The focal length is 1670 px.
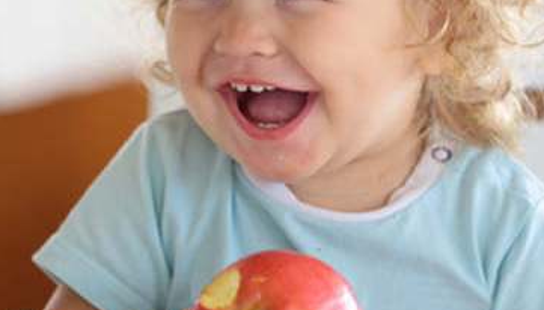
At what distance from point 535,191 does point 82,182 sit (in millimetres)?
1520

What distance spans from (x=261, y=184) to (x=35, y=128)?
54.2 inches

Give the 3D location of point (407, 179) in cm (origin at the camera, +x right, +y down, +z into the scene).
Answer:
(9, 2, 106)

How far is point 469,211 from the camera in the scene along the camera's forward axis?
1.04m

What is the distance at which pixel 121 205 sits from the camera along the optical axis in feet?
3.47

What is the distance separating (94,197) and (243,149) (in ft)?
0.44

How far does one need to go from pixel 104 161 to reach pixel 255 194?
154 cm

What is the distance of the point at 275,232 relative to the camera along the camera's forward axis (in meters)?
1.06

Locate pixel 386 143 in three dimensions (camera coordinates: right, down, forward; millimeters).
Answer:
(72, -7, 1053)

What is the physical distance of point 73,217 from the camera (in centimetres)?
105

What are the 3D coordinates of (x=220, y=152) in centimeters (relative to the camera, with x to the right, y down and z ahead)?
(-3, 0, 108)

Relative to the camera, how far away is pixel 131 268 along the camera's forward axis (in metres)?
1.05

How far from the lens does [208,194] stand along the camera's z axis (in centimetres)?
106

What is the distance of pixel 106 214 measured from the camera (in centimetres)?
105

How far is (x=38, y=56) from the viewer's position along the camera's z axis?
2.35 meters

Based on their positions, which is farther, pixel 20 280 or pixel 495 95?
pixel 20 280

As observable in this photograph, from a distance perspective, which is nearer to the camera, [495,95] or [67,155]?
[495,95]

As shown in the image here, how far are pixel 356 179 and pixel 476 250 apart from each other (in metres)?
0.09

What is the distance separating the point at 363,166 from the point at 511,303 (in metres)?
0.13

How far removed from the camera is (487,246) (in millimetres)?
1035

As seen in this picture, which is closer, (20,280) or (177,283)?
(177,283)
